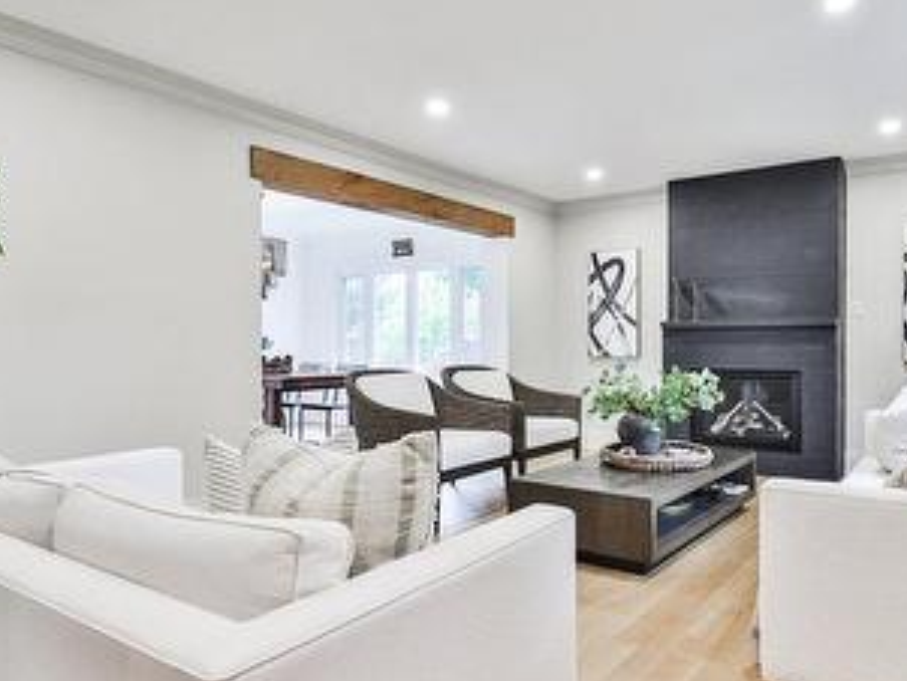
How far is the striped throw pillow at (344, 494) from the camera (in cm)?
130.3
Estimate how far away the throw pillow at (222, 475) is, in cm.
161.1
